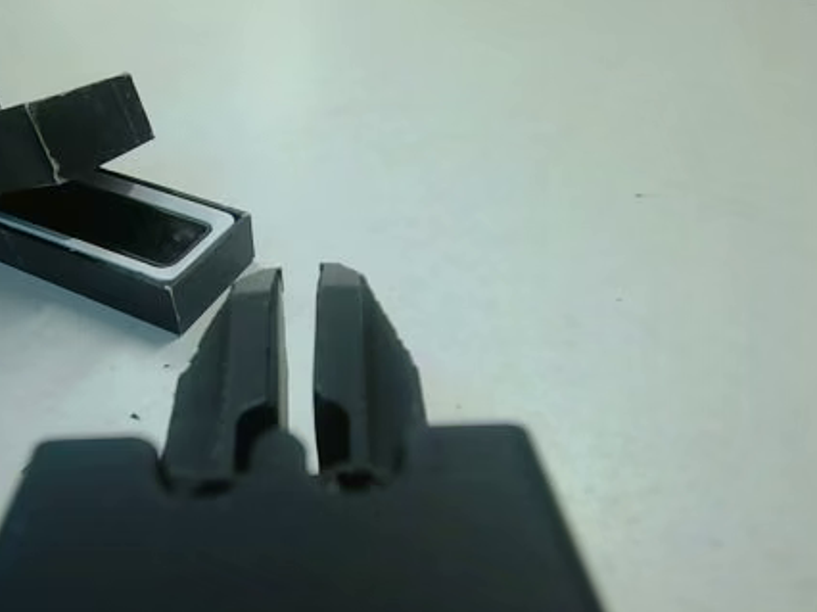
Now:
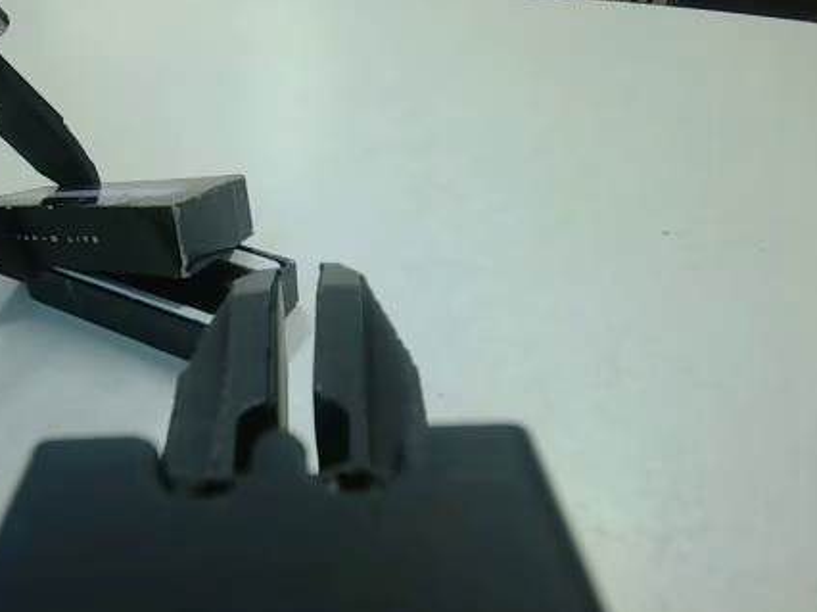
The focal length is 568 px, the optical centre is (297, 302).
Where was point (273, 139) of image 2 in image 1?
[251, 97]
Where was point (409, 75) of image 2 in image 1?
[397, 36]
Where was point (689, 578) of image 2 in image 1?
[675, 556]
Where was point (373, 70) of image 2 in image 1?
[359, 30]
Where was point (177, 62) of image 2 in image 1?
[155, 18]
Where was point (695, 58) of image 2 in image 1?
[692, 26]
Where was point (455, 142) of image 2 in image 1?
[442, 104]
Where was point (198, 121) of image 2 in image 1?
[173, 78]
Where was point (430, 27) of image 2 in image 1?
out of view
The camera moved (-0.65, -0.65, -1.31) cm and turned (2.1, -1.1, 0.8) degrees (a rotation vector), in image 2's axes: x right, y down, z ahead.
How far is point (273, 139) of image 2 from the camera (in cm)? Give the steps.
In image 1: (251, 97)
Lens distortion: small
With the camera's turn undone = (251, 97) rotated by (-2.1, 1.1, -0.8) degrees = (260, 121)
Shift in y = 121 - 139 = -18 px
Pixels from centre = 121 - 302 = -181 px
Depth = (focal length × move down - pixels from centre × move ahead) / shift = (568 × (-0.65) - (-181) × (-1.31)) / (-18) = (-369.2 - 237.11) / (-18) = -606.31 / (-18) = 33.7 cm
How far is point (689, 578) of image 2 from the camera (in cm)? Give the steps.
In image 1: (675, 556)
Lens distortion: small
With the camera's turn undone = (675, 556) rotated by (-2.1, 1.1, -0.8) degrees = (701, 579)
Shift in x = 701 - 689 = 12 px
Pixels from centre = 701 - 297 = 404 px
Depth = (focal length × move right - pixels from centre × move ahead) / shift = (568 × (-0.65) - 404 × (-1.31)) / 12 = (-369.2 - (-529.24)) / 12 = 160.04 / 12 = 13.3 cm
